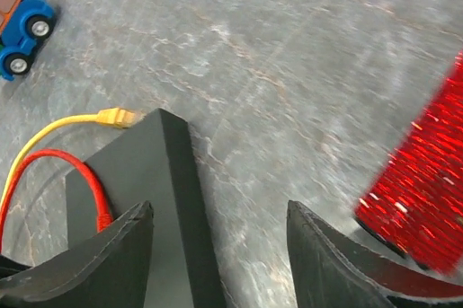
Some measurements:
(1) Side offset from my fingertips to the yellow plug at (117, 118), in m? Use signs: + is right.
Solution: -0.076
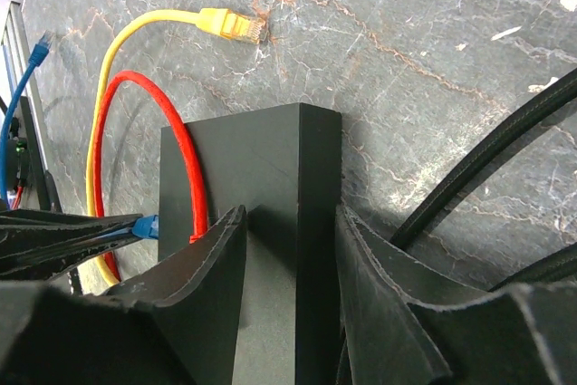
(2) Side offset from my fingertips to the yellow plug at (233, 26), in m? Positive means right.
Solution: -0.029
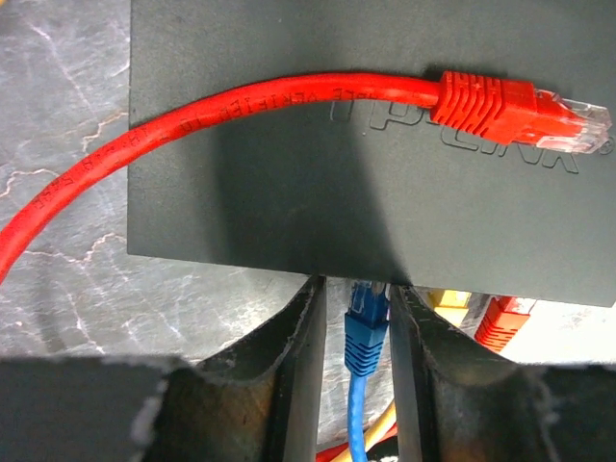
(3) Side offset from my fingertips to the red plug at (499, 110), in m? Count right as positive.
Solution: +0.035
